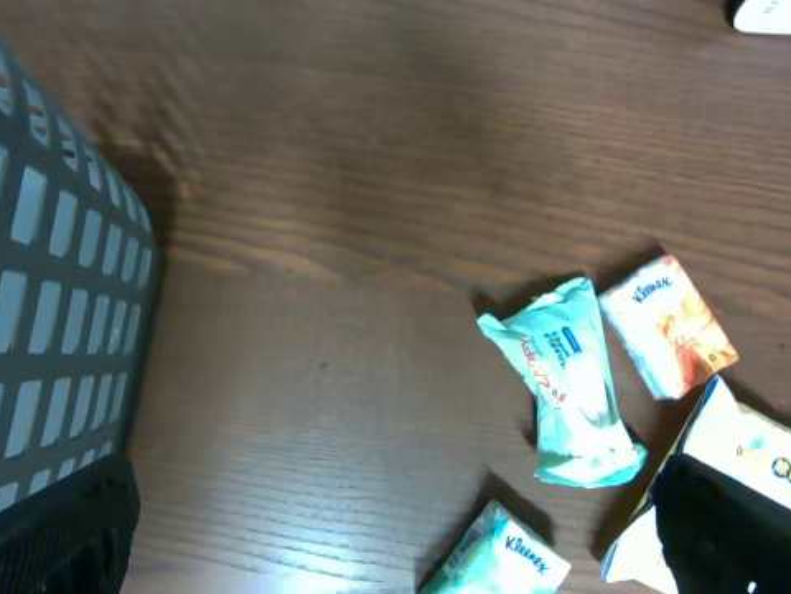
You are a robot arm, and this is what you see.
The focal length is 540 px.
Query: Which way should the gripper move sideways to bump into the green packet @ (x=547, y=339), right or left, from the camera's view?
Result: right
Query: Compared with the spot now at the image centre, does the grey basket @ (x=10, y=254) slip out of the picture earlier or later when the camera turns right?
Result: earlier
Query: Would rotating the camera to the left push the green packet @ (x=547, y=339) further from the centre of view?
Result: yes
